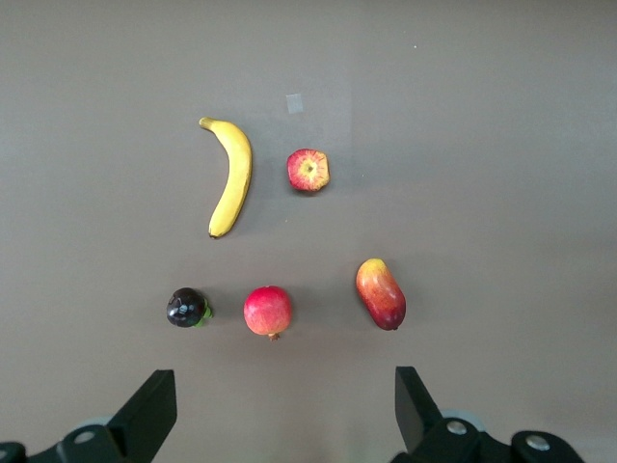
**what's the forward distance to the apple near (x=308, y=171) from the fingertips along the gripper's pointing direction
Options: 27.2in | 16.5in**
16.5in

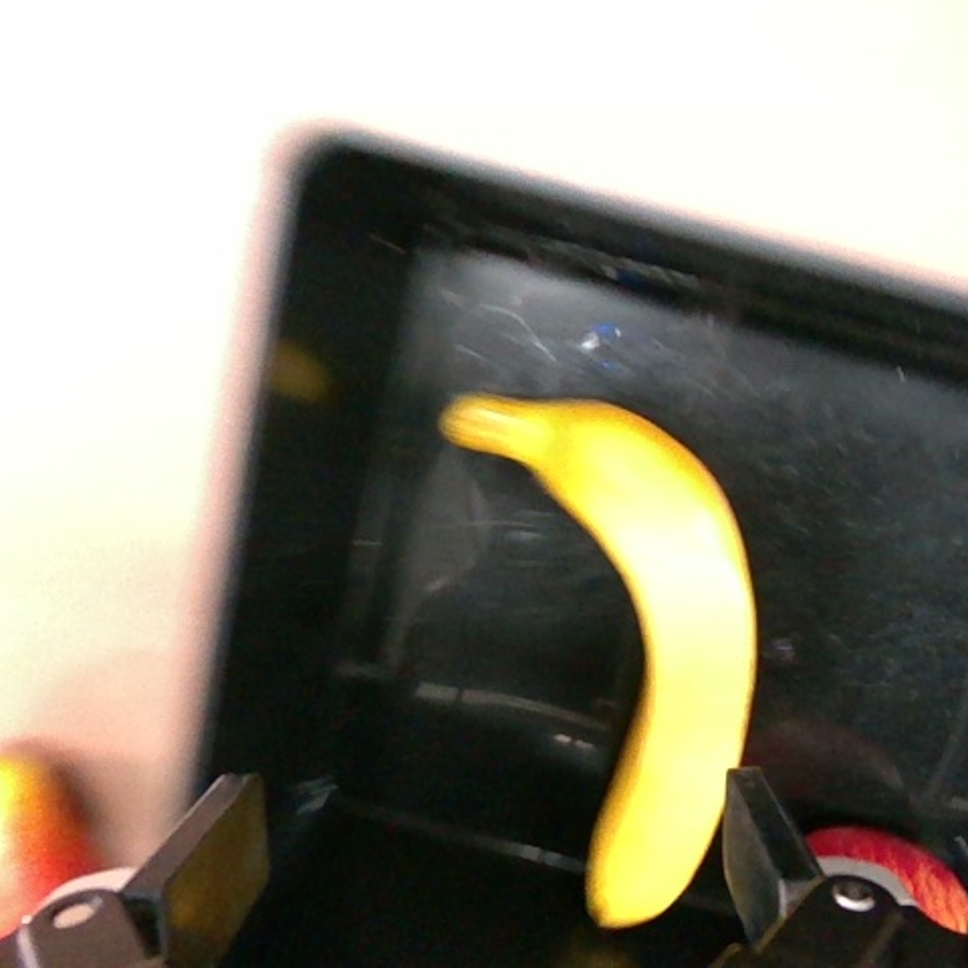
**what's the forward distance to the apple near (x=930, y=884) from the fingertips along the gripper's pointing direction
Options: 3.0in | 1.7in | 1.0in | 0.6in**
3.0in

